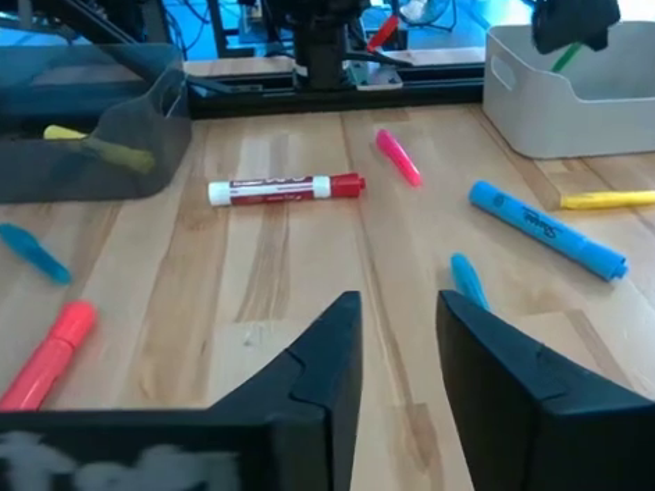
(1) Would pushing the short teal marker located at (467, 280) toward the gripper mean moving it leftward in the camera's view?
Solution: yes
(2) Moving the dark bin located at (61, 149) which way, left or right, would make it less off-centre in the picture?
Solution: right
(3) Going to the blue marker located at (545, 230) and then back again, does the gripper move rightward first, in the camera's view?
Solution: yes
